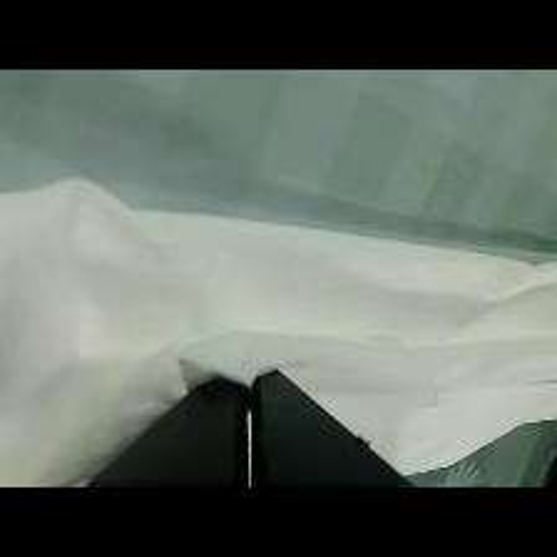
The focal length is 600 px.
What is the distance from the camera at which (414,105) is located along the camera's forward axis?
0.850 ft

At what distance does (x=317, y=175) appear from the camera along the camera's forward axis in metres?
0.241

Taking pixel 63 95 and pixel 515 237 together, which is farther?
pixel 515 237

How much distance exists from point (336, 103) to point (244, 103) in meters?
0.045

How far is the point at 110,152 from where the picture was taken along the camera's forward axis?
18.0 cm

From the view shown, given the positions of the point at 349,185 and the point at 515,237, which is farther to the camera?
the point at 515,237

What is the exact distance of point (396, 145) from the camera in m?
0.264

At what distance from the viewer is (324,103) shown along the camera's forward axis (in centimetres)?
22.6

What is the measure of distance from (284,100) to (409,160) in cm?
8.6

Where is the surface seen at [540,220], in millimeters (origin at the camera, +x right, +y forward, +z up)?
(184, 390, 45)

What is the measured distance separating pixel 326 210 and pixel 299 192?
0.020 meters

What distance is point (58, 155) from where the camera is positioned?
170mm

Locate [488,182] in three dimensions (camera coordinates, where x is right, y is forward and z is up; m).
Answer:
(0.126, 0.328, 0.058)

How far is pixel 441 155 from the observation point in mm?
288

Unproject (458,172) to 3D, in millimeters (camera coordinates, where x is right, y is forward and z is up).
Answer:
(102, 305, 59)

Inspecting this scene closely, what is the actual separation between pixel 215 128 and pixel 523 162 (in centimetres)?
21.9

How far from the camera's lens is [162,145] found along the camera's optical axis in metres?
0.190

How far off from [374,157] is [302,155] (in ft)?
0.142

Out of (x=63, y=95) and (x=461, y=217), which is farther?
(x=461, y=217)

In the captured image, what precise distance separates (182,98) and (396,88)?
10.3 cm

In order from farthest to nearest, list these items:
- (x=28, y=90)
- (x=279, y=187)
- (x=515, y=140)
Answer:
(x=515, y=140) > (x=279, y=187) > (x=28, y=90)

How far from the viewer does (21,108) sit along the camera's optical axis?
15.8cm

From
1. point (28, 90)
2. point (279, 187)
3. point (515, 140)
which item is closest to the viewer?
point (28, 90)
